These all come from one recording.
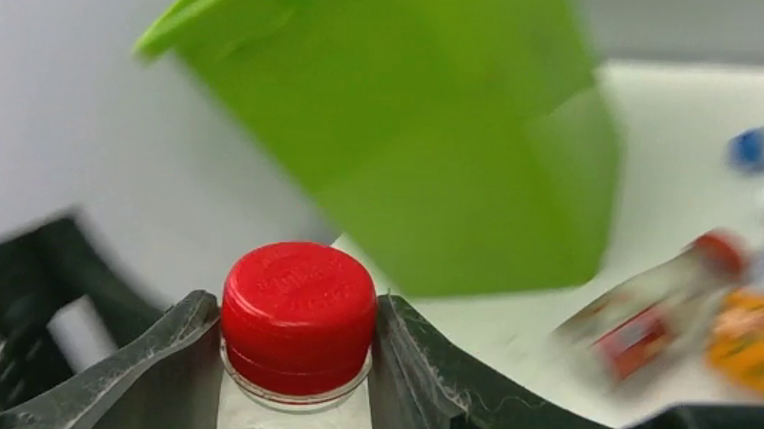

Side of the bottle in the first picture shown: right.
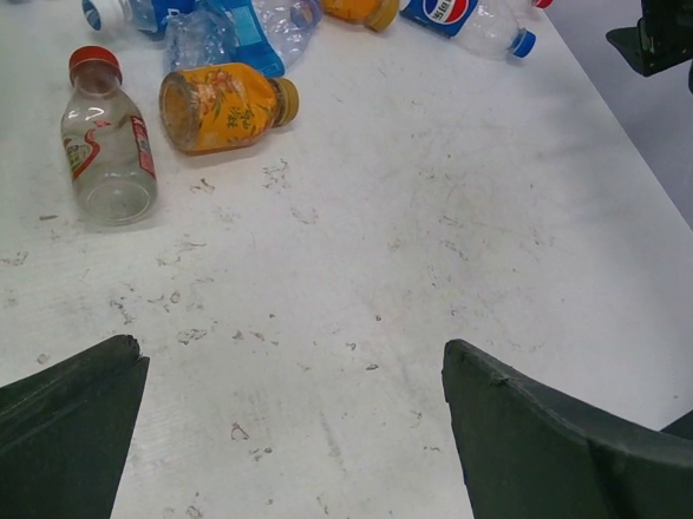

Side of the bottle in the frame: left.
